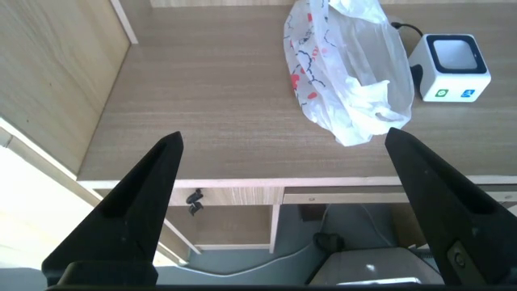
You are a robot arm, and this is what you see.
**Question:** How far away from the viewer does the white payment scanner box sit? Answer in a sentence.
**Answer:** It's about 454 millimetres away.

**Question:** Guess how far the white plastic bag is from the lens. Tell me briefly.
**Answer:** Maybe 561 millimetres.

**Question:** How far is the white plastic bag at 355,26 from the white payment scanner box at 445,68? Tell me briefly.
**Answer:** Roughly 200 millimetres.

